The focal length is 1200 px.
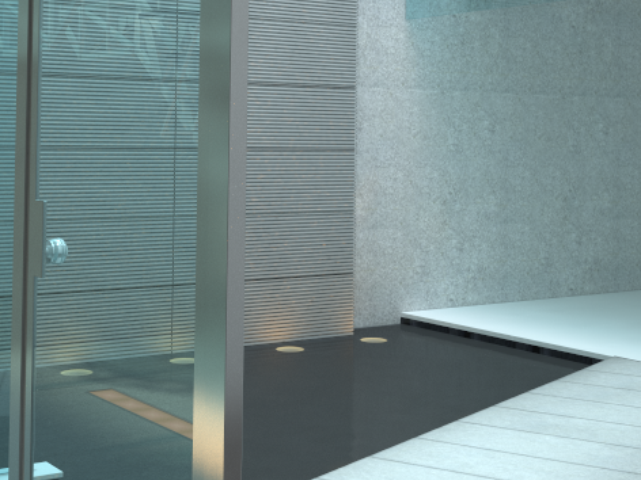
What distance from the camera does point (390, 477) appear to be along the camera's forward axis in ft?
11.1

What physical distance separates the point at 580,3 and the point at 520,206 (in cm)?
130

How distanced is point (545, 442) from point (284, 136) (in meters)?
2.50

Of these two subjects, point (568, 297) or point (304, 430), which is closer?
point (304, 430)

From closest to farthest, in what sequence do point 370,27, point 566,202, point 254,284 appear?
point 254,284 < point 370,27 < point 566,202

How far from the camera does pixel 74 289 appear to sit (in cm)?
216

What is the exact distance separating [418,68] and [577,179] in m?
1.36

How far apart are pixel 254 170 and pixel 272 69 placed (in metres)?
0.49

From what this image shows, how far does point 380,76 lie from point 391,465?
10.5ft

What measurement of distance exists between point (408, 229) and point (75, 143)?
4.44 m

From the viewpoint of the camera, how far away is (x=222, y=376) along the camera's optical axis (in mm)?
1694

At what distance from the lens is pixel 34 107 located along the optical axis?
2305mm

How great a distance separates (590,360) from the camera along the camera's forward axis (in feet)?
17.5

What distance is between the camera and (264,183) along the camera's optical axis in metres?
5.76

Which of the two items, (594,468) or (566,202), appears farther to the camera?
(566,202)

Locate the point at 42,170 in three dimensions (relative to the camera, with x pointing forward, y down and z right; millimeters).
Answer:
(2278, -133, -518)

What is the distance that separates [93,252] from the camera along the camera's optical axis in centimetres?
208

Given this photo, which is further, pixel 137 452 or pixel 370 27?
pixel 370 27

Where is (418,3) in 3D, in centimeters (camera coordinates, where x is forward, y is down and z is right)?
(627, -125, 52)

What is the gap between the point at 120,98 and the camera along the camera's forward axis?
1.98 m

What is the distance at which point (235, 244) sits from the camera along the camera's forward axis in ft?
5.51

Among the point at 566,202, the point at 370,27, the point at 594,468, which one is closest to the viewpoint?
the point at 594,468

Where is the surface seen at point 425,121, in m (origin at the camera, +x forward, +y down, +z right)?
(6.50, -0.64, 0.57)
